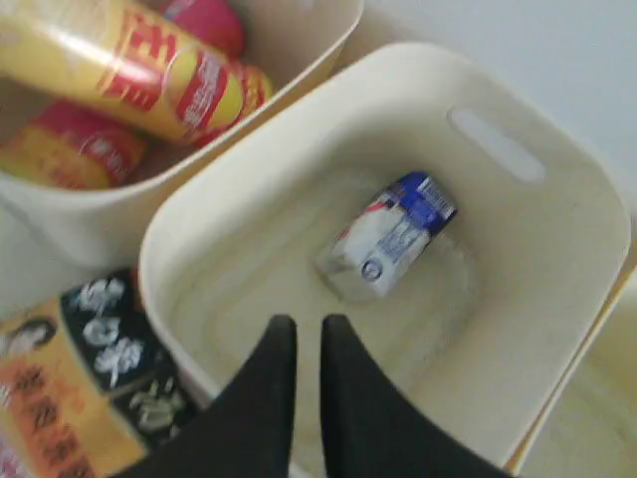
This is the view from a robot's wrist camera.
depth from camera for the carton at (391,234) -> 0.327 m
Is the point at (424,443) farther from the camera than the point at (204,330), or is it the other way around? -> the point at (204,330)
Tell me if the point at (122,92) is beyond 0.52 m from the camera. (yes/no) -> no
